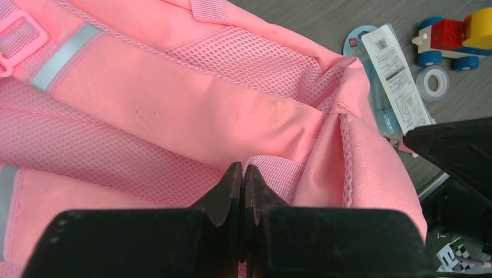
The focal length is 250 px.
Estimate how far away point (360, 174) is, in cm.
12.3
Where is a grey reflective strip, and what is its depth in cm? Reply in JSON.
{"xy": [57, 62], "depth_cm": 15.3}
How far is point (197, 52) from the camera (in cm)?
17.7
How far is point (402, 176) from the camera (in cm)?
13.0
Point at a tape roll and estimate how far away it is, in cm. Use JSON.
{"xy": [434, 70], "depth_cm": 36.0}
